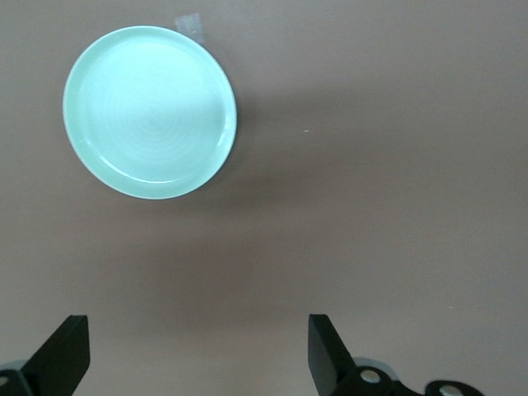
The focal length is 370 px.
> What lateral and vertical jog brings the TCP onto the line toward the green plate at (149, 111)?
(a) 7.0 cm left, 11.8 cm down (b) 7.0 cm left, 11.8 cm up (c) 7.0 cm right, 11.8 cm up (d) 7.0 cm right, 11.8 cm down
b
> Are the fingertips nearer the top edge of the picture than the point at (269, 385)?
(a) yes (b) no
a
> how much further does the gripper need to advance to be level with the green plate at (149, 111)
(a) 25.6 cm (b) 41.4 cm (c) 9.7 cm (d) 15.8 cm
a
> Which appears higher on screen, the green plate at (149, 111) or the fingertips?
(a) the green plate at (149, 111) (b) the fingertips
a
